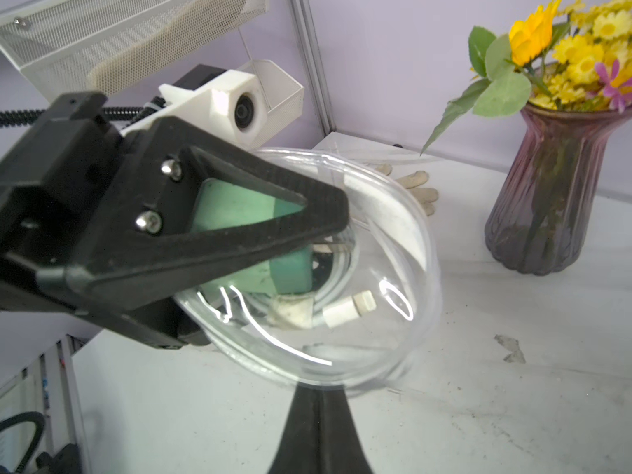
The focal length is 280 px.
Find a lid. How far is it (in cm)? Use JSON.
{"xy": [319, 317], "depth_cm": 9.7}
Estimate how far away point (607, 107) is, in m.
0.217
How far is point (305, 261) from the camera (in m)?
0.098
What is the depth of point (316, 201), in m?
0.097
